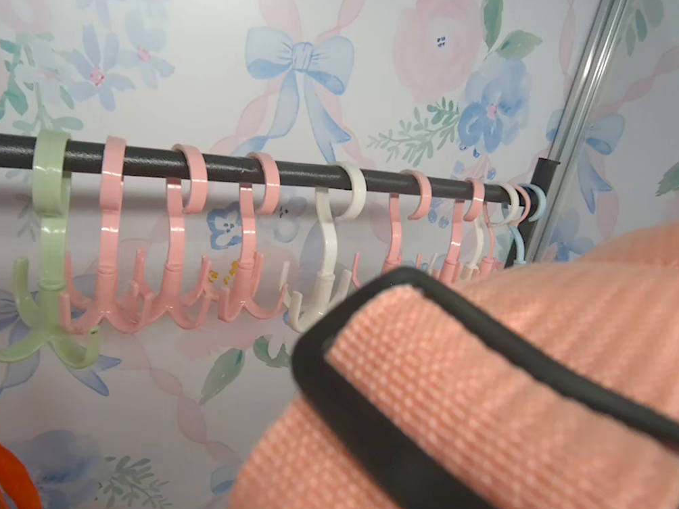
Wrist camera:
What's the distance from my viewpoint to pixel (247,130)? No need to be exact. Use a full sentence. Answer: The distance between the lens and pixel (247,130) is 533 millimetres.
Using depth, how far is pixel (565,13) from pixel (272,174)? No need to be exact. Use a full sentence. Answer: The straight-line distance between pixel (565,13) and pixel (272,174) is 655 millimetres.
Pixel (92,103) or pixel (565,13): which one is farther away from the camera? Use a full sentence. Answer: Of pixel (92,103) and pixel (565,13), the more remote from the camera is pixel (565,13).
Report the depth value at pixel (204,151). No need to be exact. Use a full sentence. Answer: Measured from the camera, pixel (204,151) is 513 millimetres away.
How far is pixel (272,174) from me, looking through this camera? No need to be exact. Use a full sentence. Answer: The camera depth at pixel (272,174) is 298 millimetres.
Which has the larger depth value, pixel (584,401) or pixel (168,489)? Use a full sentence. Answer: In this photo, of pixel (584,401) and pixel (168,489), the more distant one is pixel (168,489).
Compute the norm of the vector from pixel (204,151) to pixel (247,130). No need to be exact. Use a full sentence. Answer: The real-world distance between pixel (204,151) and pixel (247,130) is approximately 55 millimetres.
